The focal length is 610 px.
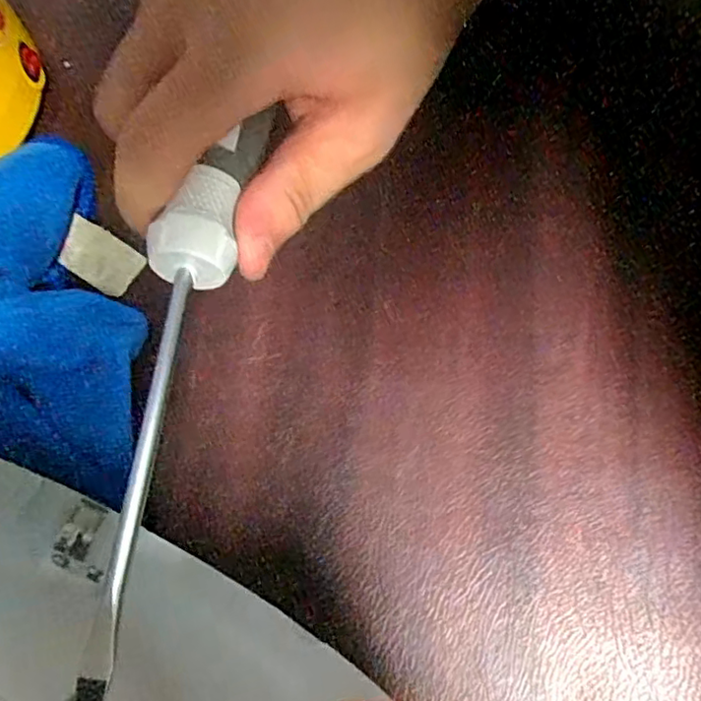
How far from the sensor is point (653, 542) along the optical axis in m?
0.264

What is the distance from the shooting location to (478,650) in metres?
0.260

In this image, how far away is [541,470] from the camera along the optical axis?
0.279 meters

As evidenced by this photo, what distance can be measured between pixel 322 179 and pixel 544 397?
0.170 m

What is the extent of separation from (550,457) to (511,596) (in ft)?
0.208

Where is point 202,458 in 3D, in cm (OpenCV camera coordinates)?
(-7.2, 5.3, 29.9)

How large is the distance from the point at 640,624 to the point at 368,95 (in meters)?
0.235

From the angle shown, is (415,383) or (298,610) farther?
(415,383)

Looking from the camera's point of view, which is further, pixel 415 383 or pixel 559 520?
pixel 415 383

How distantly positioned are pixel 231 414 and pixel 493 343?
13.4cm

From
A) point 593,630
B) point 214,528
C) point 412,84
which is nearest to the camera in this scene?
point 412,84

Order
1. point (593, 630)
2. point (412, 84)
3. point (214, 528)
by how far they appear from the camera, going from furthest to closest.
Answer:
point (214, 528) → point (593, 630) → point (412, 84)

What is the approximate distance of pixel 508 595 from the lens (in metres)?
0.265

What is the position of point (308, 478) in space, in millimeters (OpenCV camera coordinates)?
(-20, 61, 292)

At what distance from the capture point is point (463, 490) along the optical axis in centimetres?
28.0

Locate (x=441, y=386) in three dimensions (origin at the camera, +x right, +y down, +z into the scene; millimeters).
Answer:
(44, 17, 298)

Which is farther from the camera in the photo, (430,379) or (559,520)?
(430,379)

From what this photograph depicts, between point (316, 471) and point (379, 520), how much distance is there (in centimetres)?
3.8

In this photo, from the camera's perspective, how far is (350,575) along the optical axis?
0.275 meters

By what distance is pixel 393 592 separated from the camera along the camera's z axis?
0.887ft

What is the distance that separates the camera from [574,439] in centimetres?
28.1

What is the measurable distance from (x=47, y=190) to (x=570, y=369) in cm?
28.3

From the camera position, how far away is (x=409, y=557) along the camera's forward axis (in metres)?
0.274
